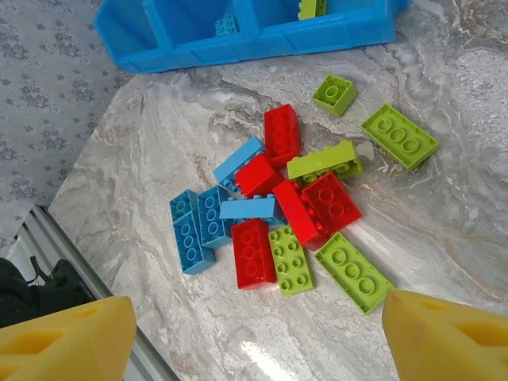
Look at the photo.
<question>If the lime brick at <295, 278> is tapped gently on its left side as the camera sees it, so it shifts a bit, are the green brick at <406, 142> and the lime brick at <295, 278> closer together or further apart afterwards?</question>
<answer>closer together</answer>
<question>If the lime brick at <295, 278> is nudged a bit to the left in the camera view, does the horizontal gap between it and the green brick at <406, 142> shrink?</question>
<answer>no</answer>
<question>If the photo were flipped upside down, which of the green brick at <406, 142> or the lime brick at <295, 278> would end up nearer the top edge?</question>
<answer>the lime brick</answer>
